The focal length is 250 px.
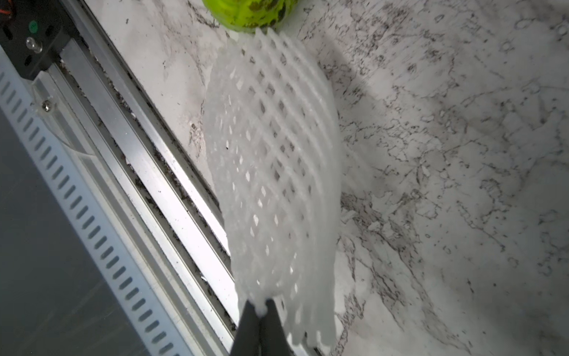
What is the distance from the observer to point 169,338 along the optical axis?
209mm

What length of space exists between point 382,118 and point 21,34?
0.33 meters

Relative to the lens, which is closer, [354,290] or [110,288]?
[354,290]

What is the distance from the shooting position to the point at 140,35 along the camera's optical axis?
0.20 metres

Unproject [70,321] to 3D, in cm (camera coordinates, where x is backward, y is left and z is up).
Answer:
(-22.5, 21.3, -13.4)

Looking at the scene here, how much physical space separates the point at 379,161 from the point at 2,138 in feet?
1.19

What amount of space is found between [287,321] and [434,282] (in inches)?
4.98

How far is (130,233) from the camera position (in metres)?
0.21

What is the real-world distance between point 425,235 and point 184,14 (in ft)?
0.77

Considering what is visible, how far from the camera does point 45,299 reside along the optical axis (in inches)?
9.02

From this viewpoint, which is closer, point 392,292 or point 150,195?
point 392,292

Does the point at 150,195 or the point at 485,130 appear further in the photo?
the point at 150,195

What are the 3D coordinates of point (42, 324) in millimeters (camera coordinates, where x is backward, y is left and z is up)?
(-231, 251, -141)

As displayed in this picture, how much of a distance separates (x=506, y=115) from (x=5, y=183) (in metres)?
0.43

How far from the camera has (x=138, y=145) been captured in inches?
8.01

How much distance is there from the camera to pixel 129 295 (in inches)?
8.42

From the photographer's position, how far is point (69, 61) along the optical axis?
0.687 ft

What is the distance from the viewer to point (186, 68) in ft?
0.63

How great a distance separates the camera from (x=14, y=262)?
0.763 feet

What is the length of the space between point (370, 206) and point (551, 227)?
0.334 ft

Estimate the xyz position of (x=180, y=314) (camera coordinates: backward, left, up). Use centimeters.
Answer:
(-20.8, 9.2, -11.2)
